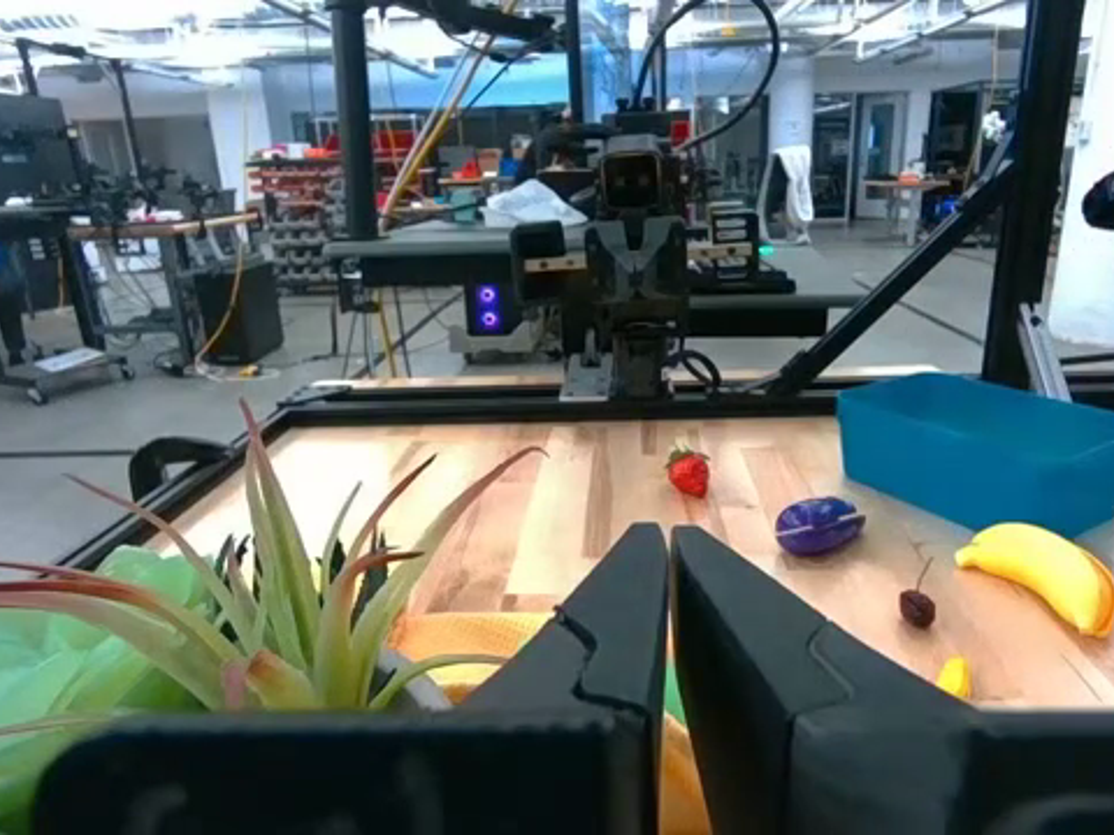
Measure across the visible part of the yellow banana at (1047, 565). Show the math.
Physical size: about 3.6 cm
Endpoints: (1034, 590), (1062, 540)
Size in pixels = sqrt((1062 - 1034)^2 + (590 - 540)^2) = 57 px
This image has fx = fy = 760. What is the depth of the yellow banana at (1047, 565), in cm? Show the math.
Depth = focal length * physical size / size in pixels = 760 * 3.6 / 57 = 48.0 cm
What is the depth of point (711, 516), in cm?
58.8
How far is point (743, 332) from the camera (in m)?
1.194
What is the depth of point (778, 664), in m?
0.066
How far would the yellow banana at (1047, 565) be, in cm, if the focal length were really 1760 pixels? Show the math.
Depth = focal length * physical size / size in pixels = 1760 * 3.6 / 57 = 111.2 cm
